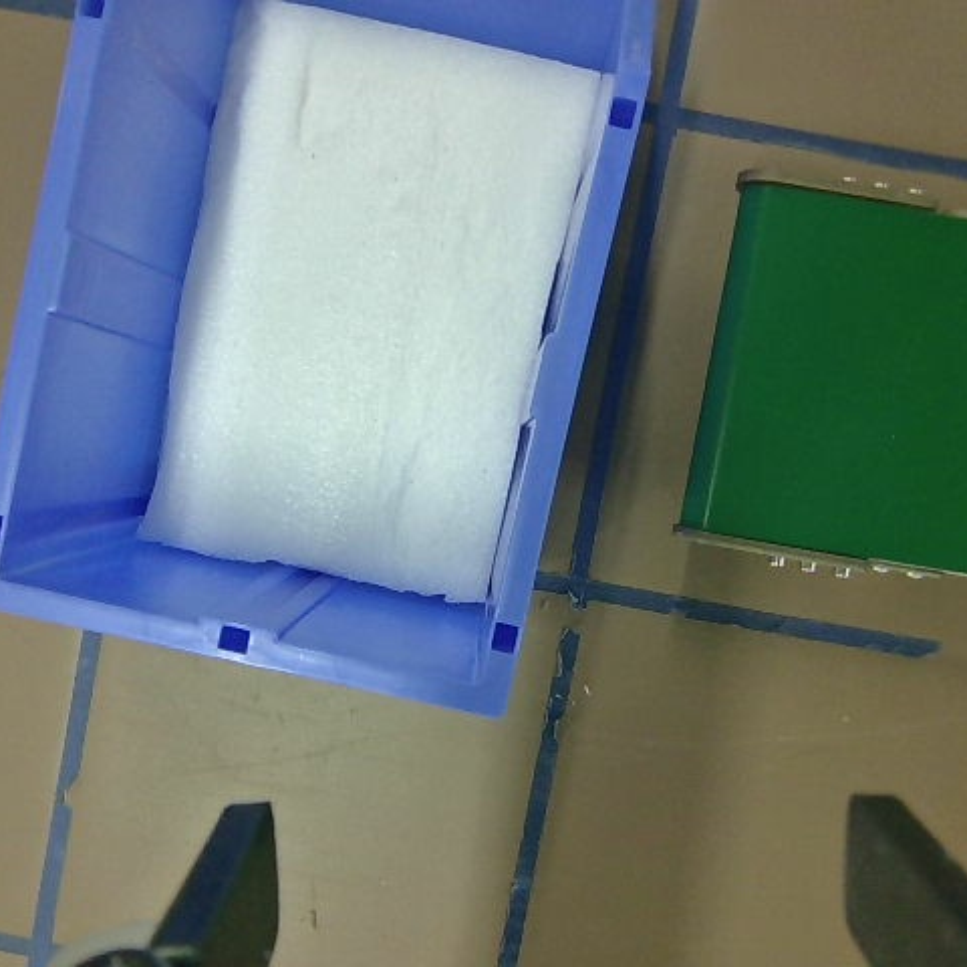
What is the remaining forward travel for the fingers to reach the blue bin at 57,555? 0.213 metres
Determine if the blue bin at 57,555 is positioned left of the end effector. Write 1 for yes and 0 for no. 1
